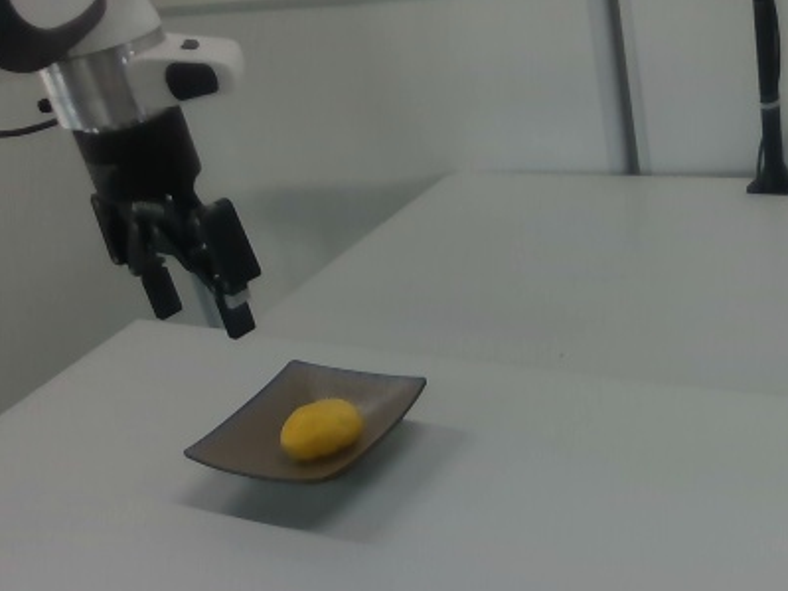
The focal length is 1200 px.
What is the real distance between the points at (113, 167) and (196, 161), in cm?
6.0
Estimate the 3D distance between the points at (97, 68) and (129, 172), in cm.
7.3
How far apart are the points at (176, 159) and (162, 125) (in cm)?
2.4
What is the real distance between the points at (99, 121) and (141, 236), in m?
0.104
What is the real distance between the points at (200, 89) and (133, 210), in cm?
12.3
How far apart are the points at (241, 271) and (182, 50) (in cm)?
15.2
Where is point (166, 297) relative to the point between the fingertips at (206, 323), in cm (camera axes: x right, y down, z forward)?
-3.6, -2.2, 1.9
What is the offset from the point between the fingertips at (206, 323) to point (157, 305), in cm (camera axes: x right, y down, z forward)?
-4.2, -1.5, 1.4
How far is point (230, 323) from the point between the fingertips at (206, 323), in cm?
5.2
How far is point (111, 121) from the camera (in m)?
0.793
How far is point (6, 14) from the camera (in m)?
0.677
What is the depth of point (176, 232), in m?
0.854
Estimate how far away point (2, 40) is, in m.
0.682
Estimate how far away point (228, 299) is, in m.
0.868
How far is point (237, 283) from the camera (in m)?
0.847
